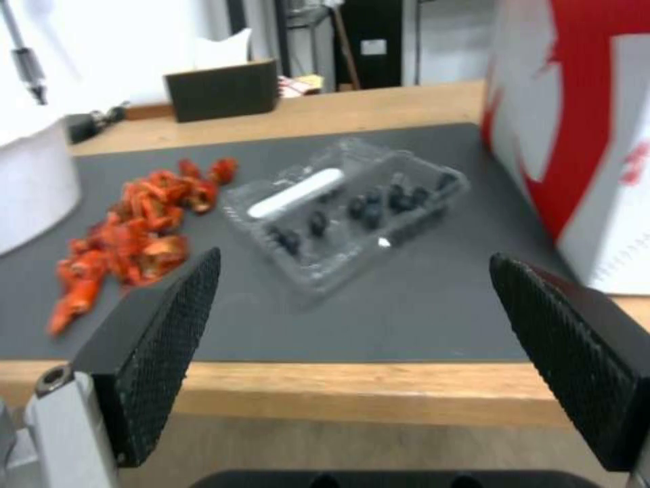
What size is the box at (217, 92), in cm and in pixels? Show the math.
Physical size ≈ 23.0 cm
Opposite edges: (171, 99), (277, 84)
Size in the image = √((277 − 171)² + (99 − 84)²) = 107 px
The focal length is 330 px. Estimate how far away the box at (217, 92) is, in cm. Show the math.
Depth = focal length × physical size / size in the image = 330 × 23.0 / 107 = 70.9 cm
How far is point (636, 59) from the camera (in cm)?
19.0
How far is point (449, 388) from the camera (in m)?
0.206
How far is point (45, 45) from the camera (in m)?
0.784
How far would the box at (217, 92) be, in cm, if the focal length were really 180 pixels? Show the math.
Depth = focal length × physical size / size in the image = 180 × 23.0 / 107 = 38.7 cm
